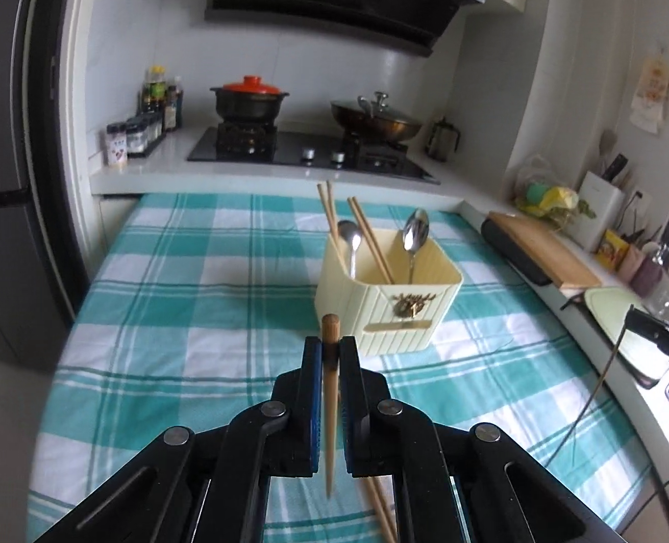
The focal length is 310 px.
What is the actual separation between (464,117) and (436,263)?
1.034 meters

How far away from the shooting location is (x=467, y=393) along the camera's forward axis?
1.259 ft

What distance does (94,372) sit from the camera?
286 mm

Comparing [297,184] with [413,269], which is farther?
[297,184]

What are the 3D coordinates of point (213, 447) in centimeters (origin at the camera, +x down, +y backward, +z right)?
(4.3, -6.4, -2.9)

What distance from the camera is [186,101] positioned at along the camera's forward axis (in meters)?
0.993

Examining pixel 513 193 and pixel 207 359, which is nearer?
pixel 207 359

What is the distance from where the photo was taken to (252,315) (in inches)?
16.90

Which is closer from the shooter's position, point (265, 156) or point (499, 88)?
point (265, 156)

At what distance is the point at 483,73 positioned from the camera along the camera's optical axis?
0.979 m

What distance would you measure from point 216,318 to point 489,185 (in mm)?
1041

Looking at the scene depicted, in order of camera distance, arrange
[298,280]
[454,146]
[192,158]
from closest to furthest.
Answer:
1. [298,280]
2. [192,158]
3. [454,146]

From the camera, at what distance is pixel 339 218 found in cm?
72.1

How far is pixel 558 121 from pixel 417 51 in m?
0.615

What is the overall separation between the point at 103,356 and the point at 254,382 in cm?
20.0

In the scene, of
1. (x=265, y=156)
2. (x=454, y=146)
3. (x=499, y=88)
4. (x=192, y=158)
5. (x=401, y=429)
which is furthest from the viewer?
(x=454, y=146)

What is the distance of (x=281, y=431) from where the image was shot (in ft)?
0.238

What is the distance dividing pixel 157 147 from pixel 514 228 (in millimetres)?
1032

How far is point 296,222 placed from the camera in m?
0.670

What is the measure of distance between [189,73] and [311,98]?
19.65 inches

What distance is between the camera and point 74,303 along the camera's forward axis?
0.692m

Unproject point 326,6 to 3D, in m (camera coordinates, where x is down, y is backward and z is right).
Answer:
(-0.910, -0.802, -0.022)

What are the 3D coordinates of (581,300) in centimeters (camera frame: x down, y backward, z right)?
(6.3, -51.2, 52.0)
